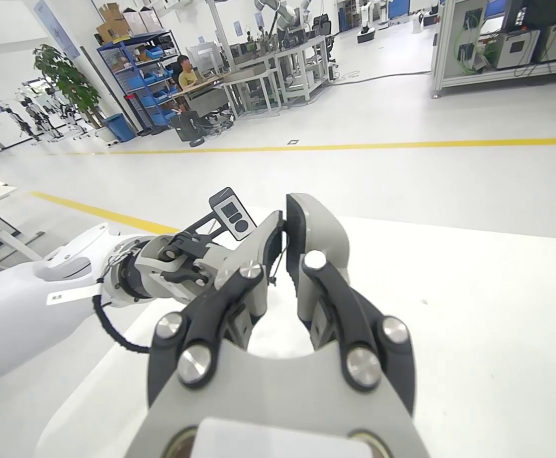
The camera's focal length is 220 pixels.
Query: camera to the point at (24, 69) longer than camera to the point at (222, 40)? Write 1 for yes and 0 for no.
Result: 1
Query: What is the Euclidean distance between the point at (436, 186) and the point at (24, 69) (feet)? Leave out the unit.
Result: 24.4
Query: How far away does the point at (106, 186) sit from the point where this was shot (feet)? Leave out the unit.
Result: 10.4
